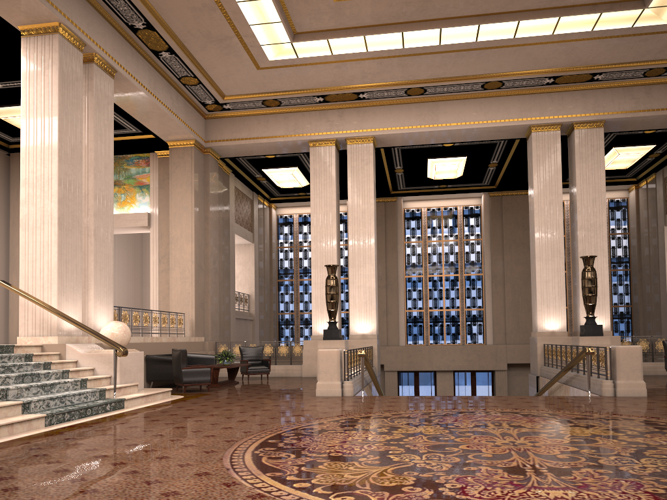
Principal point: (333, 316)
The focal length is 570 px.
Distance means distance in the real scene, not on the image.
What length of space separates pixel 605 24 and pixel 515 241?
10020mm

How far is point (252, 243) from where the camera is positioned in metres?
20.6

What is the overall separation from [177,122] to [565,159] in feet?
37.3

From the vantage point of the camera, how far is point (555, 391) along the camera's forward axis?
12349 mm

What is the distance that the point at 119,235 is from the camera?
2231 centimetres

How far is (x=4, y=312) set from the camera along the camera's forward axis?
52.8 feet

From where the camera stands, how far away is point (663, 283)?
61.3ft

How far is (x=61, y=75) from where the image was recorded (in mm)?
9698

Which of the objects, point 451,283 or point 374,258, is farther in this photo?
point 451,283

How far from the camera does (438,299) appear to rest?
22107mm

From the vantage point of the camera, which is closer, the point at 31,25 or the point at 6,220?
the point at 31,25

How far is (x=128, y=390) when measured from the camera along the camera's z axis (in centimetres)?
920

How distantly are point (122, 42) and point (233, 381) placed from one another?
7.43m

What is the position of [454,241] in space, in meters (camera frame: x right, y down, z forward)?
(4.68, -2.87, 22.09)

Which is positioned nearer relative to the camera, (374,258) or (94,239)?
(94,239)

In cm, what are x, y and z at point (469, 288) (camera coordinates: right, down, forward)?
(522, -104, 2194)

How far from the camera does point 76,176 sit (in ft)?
33.0

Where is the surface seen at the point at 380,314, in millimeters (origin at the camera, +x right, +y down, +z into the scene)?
(1791, -65, 21770)

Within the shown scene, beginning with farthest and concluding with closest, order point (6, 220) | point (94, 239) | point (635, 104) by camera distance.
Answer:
1. point (6, 220)
2. point (635, 104)
3. point (94, 239)

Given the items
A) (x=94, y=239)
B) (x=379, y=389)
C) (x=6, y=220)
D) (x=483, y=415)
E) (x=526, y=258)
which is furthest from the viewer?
(x=526, y=258)

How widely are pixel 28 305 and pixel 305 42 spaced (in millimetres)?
7694

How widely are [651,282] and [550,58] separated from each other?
32.9 feet

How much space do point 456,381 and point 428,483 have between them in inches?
711
